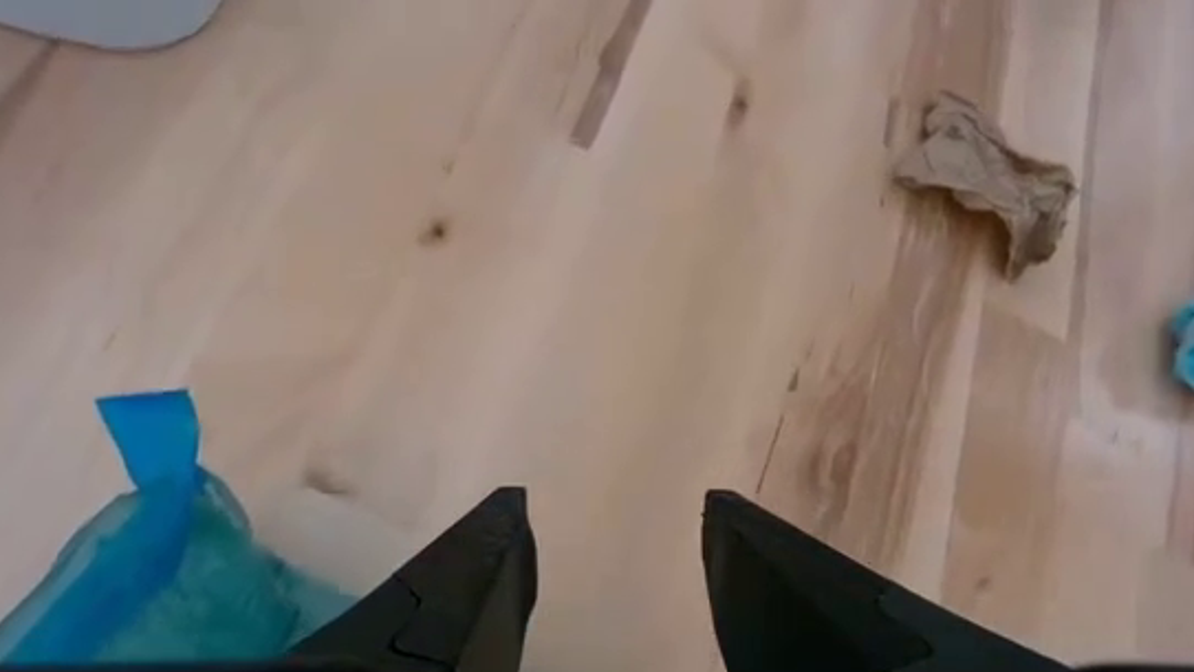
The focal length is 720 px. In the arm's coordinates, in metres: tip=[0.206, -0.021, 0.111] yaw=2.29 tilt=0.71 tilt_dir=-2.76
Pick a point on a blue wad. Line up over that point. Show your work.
Blue wad: at (161, 591)
Where the gripper would land: (483, 583)
Gap right in the image: about -0.068 m
Gap up in the image: about -0.008 m
Image right, in the arm's axes = (cos(yaw), sin(yaw)) = (cos(2.29), sin(2.29)) = (-0.659, 0.752)
Image up, in the arm's axes = (-sin(yaw), cos(yaw)) = (-0.752, -0.659)
Move = gap right * image right + gap up * image up = -0.068 * (-0.659, 0.752) + (-0.008) * (-0.752, -0.659) = (0.051, -0.046) m
Target = tip + move = (0.206, -0.021) + (0.051, -0.046) = (0.257, -0.067) m
Length of the move = sqrt(0.051^2 + (-0.046)^2) = 0.069 m
Lined up before moving (within 0.02 m)? 0.069 >= 0.02, so no
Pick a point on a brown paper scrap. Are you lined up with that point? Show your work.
Brown paper scrap: at (1003, 183)
Where the gripper would land: (483, 583)
Gap right in the image: about 0.218 m
Gap up in the image: about 0.169 m
Image right, in the arm's axes = (cos(yaw), sin(yaw)) = (cos(2.29), sin(2.29)) = (-0.659, 0.752)
Image up, in the arm's axes = (-sin(yaw), cos(yaw)) = (-0.752, -0.659)
Move = gap right * image right + gap up * image up = 0.218 * (-0.659, 0.752) + 0.169 * (-0.752, -0.659) = (-0.271, 0.053) m
Target = tip + move = (0.206, -0.021) + (-0.271, 0.053) = (-0.065, 0.032) m
Length of the move = sqrt((-0.271)^2 + 0.053^2) = 0.276 m
Lined up (within 0.02 m)? 0.276 >= 0.02, so no
